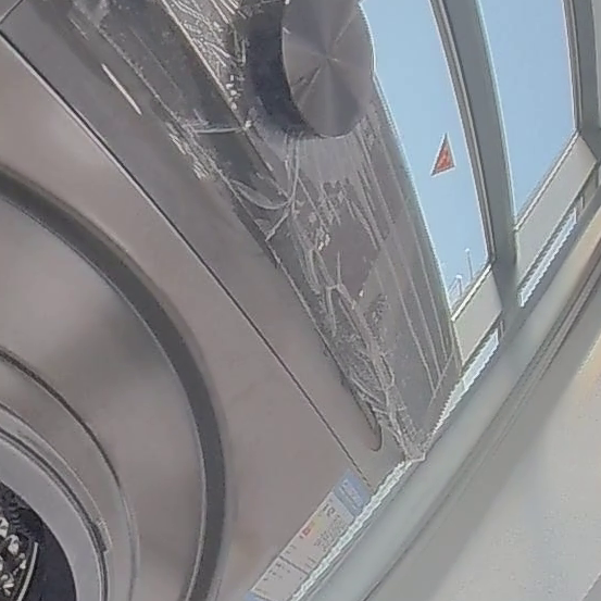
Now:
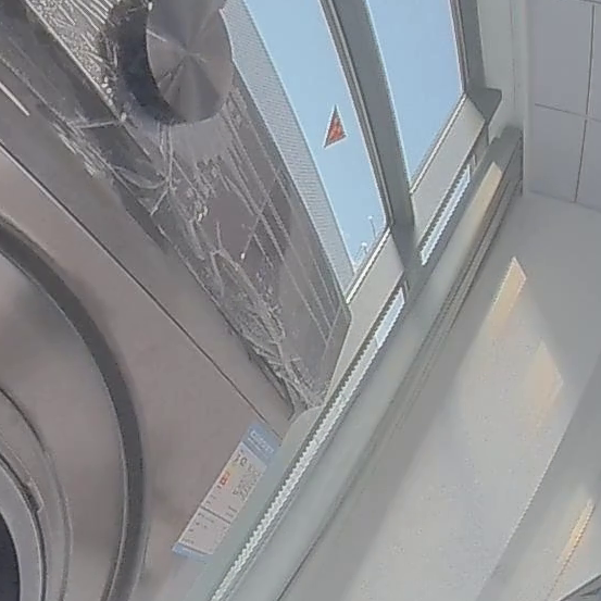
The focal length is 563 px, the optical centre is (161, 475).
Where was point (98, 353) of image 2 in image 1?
[191, 388]
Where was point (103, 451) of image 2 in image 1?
[184, 492]
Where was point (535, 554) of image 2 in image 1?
out of view
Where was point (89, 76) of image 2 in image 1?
[213, 73]
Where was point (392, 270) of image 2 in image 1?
[489, 309]
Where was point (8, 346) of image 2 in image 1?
[90, 371]
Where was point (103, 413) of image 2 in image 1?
[189, 452]
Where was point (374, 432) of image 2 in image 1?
[454, 473]
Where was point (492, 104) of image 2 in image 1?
out of view
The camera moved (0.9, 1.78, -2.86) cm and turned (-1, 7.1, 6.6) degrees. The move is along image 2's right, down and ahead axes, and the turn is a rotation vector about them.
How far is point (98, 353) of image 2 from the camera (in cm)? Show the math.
Same point in image 1: (191, 388)
Lens distortion: small
Corrected for the turn = (191, 388) rotated by (1, -7.1, -6.6) degrees = (110, 379)
Shift in y = 379 - 353 = 26 px
Pixels from centre = 379 - 475 = -96 px
Depth = (focal length × move down - pixels from centre × move ahead) / shift = (563 × 1.78 - (-96) × (-2.86)) / 26 = (1002.14 - 274.56) / 26 = 727.58 / 26 = 28.0 cm
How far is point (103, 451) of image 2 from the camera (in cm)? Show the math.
Same point in image 1: (184, 492)
Lens distortion: small
Corrected for the turn = (184, 492) rotated by (1, -7.1, -6.6) degrees = (116, 483)
Shift in y = 483 - 451 = 32 px
Pixels from centre = 483 - 475 = 8 px
Depth = (focal length × move down - pixels from centre × move ahead) / shift = (563 × 1.78 - 8 × (-2.86)) / 32 = (1002.14 - (-22.88)) / 32 = 1025.02 / 32 = 32.0 cm
